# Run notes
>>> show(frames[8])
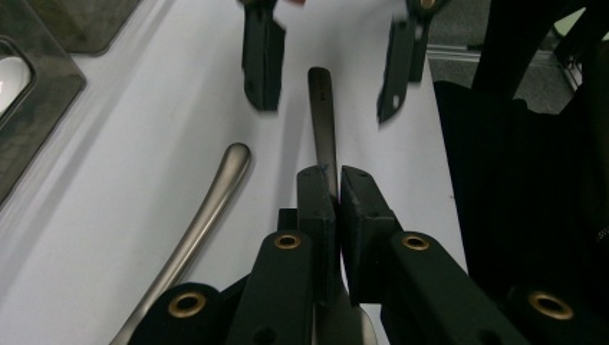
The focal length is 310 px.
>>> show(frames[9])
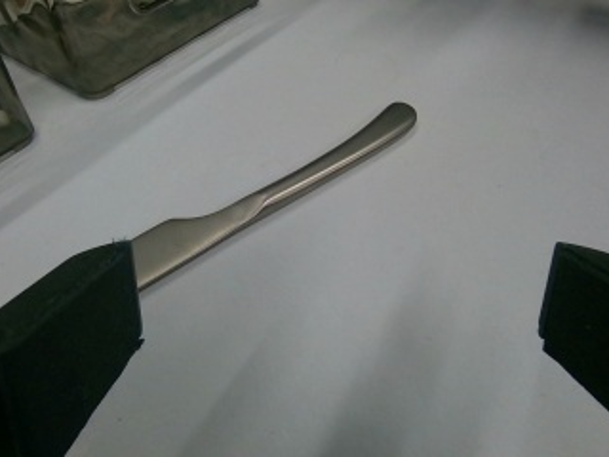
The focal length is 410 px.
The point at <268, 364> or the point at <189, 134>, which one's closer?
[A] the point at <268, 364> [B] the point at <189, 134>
[A] the point at <268, 364>
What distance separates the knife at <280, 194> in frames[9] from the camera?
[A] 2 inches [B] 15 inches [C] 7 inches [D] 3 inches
[C] 7 inches
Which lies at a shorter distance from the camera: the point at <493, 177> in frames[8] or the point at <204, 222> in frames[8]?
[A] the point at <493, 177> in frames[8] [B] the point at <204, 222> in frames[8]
[B] the point at <204, 222> in frames[8]
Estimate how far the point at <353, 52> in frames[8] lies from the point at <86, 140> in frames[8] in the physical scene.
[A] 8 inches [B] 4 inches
[A] 8 inches
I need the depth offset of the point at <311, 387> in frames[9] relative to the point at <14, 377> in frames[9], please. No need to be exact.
3 inches
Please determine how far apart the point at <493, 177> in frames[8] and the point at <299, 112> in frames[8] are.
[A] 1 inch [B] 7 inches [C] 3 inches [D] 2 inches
[B] 7 inches
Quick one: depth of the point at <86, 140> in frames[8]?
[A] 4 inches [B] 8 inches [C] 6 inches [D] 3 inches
[B] 8 inches
